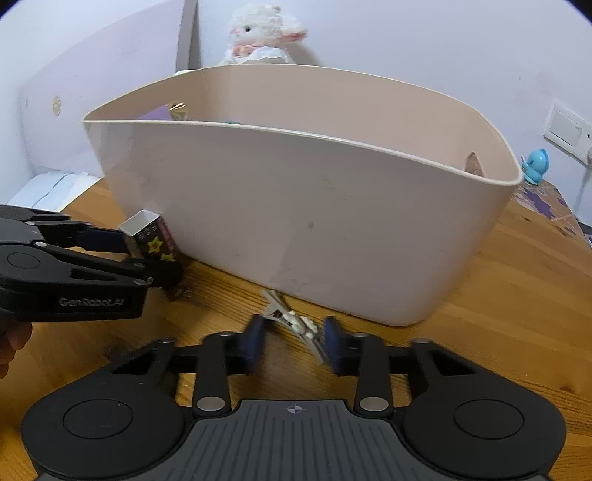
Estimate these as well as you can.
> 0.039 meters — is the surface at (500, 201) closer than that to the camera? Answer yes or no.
No
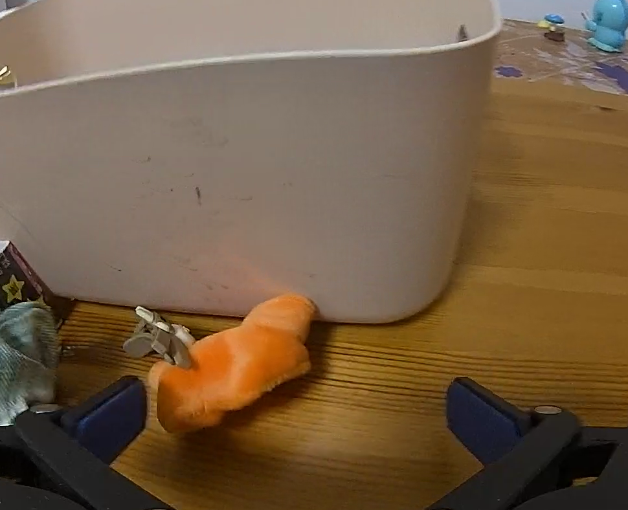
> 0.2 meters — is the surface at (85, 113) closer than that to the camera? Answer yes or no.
Yes
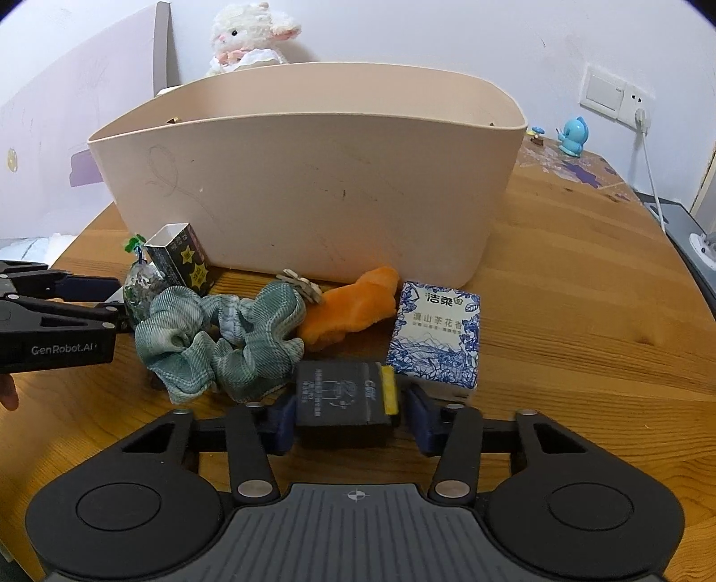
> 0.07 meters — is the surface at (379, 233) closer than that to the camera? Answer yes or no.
No
